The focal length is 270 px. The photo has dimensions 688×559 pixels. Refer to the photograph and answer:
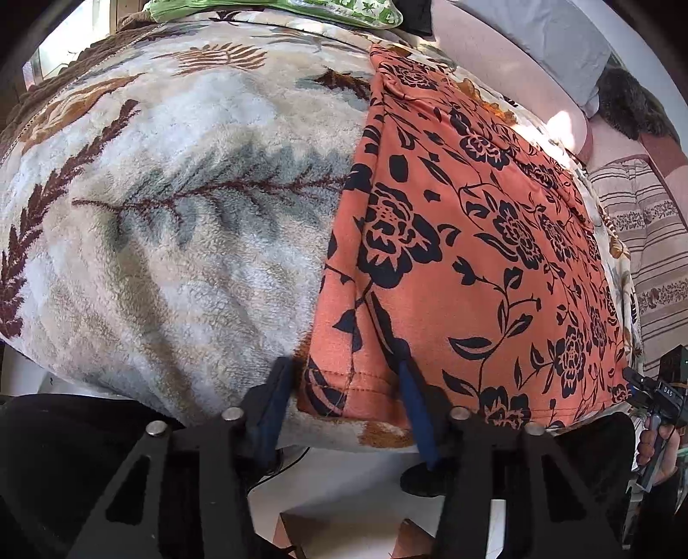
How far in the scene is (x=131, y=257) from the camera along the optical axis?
9.3 centimetres

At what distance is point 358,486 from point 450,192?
0.576 meters

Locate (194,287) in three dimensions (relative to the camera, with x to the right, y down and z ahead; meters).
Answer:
(-0.065, -0.004, 0.103)

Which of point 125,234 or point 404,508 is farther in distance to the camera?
point 404,508

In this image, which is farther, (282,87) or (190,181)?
(282,87)

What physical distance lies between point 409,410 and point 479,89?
642 millimetres

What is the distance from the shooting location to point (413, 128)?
191 mm

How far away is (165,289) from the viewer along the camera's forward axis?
0.098 meters

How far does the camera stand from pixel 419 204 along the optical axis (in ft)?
0.514

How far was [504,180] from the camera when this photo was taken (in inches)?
8.81

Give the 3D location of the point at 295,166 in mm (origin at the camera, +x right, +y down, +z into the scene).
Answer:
(-27, -74, 137)

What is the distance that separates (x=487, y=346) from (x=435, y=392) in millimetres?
75

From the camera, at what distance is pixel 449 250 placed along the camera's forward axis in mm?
151

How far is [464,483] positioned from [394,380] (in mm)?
69

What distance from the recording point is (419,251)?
0.141 metres

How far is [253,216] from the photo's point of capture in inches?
4.65

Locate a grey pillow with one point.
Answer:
(537,38)
